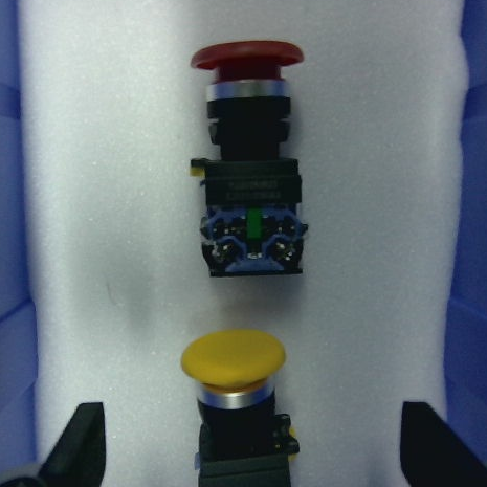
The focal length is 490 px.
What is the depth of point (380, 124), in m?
0.189
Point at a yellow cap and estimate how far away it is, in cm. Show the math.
Pixel: (229, 358)
Endpoints: (181, 363), (284, 355)
Apparent size = √((284 − 181)² + (363 − 355)²) = 103 px
True size ≈ 3.8 cm
Depth = focal length × true size ÷ apparent size = 490 × 3.8 ÷ 103 = 18.1 cm
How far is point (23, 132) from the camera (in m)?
0.188
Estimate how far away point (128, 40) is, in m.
0.185
